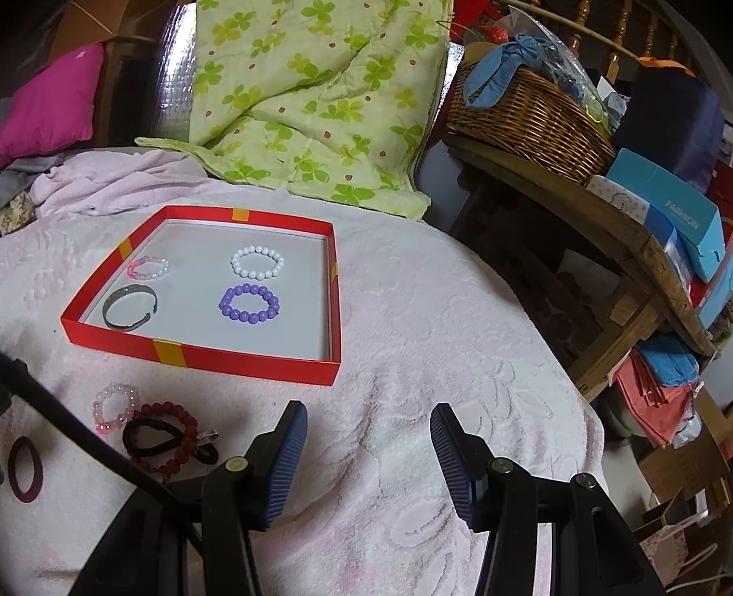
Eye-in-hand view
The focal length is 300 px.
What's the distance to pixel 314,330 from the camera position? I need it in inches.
11.1

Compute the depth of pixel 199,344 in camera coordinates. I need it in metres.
0.224

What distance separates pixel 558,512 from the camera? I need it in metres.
0.054

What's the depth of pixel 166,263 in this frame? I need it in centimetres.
28.7

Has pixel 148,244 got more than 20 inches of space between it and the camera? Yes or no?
No.

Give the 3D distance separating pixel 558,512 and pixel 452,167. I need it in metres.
1.104

